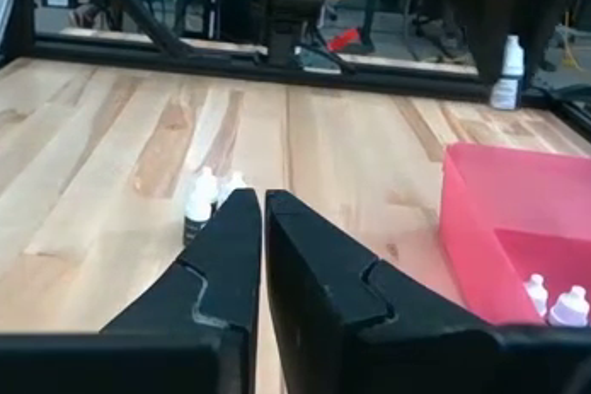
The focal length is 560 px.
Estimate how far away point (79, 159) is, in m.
0.506
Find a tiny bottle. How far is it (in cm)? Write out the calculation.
Pixel: (506, 87)
Opposite edges: (503, 109), (515, 35)
Apparent size = √((515 - 503)² + (109 - 35)²) = 75 px
Real size ≈ 4.8 cm
Distance from the camera = focal length × real size / apparent size = 560 × 4.8 / 75 = 35.8 cm
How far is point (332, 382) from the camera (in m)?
0.068
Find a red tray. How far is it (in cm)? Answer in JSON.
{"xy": [530, 203], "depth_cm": 43.8}
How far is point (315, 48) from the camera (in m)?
0.794
